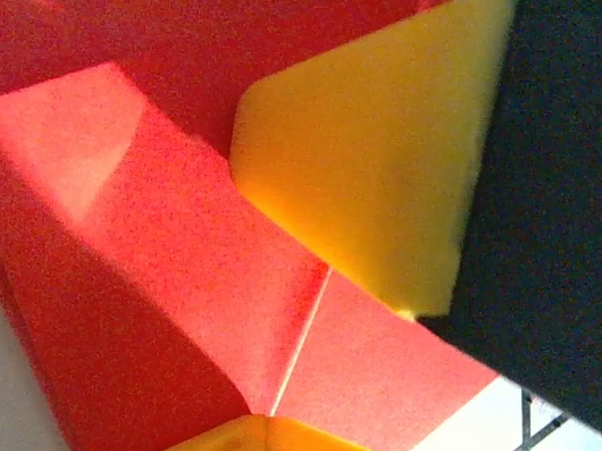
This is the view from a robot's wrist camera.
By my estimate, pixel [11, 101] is 62 mm from the camera.
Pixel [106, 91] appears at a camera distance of 69 mm.
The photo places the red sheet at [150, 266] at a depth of 76 mm.
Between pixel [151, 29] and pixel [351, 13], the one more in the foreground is pixel [151, 29].
